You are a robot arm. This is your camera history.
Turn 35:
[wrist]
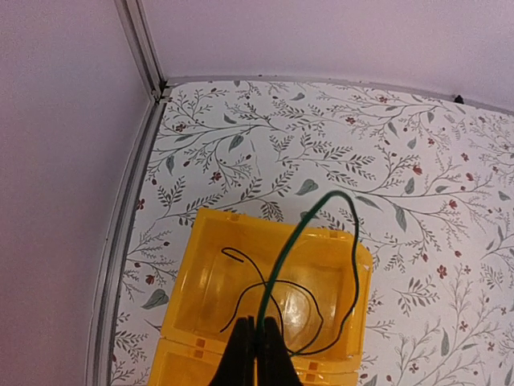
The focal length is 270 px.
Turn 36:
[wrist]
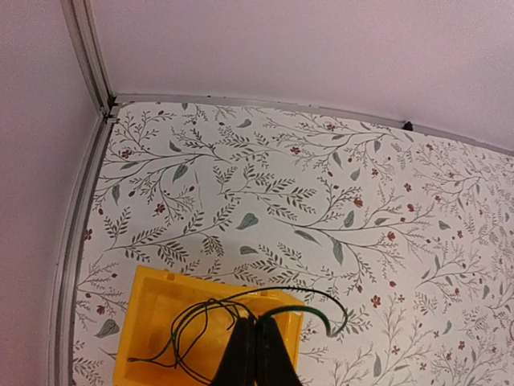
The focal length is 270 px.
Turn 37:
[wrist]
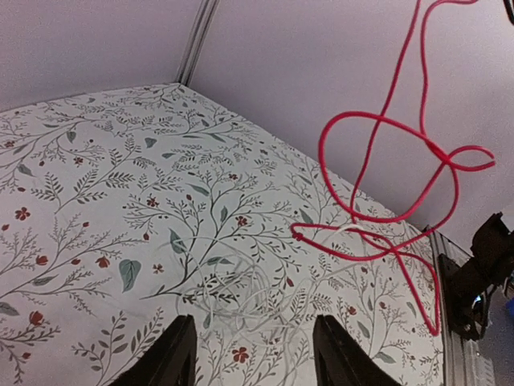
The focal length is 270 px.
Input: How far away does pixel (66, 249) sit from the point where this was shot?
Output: Roughly 7.7 inches
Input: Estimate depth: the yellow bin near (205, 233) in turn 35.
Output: Roughly 9.6 inches
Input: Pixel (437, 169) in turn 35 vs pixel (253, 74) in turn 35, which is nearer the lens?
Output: Pixel (437, 169) in turn 35
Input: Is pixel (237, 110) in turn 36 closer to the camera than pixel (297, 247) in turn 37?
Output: No
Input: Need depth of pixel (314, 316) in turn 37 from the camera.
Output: Roughly 9.8 inches
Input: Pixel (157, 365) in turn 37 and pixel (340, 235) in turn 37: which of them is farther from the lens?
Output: Pixel (340, 235) in turn 37
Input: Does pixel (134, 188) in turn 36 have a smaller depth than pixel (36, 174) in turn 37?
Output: No
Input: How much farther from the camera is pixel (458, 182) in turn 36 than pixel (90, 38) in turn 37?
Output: 2.8 inches
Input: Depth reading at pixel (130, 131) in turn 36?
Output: Roughly 15.6 inches
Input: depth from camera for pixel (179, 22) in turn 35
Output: Roughly 14.9 inches
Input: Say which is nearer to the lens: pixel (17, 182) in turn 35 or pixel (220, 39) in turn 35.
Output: Pixel (17, 182) in turn 35
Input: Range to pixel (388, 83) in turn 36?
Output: Roughly 17.4 inches
